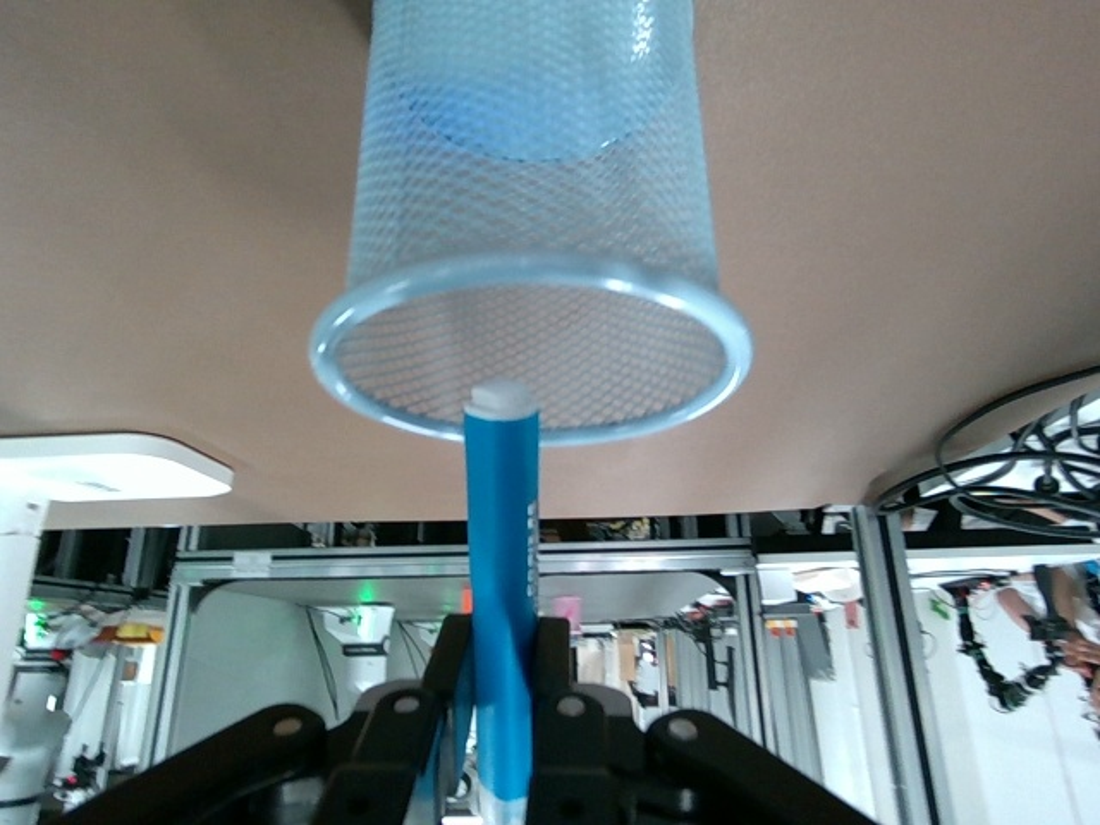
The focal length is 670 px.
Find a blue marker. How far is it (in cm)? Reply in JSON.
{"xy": [502, 413], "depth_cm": 12.7}
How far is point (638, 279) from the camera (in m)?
0.105
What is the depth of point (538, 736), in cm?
11.0
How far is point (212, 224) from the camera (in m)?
0.240
